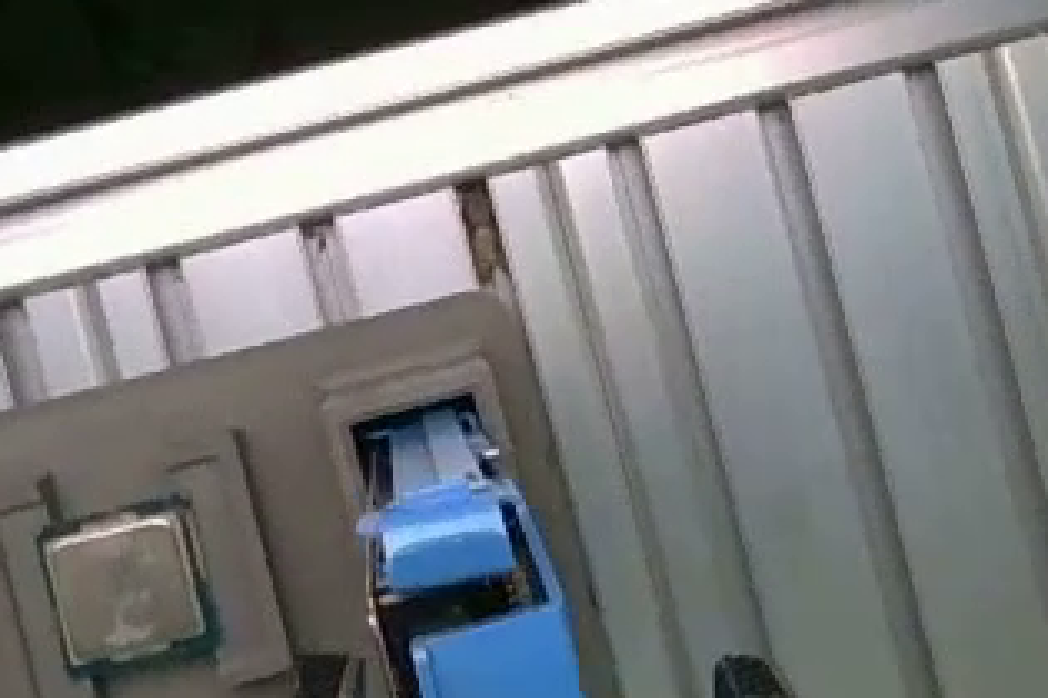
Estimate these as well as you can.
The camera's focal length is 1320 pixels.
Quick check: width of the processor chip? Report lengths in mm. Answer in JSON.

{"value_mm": 33}

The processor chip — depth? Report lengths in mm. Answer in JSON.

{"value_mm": 306}

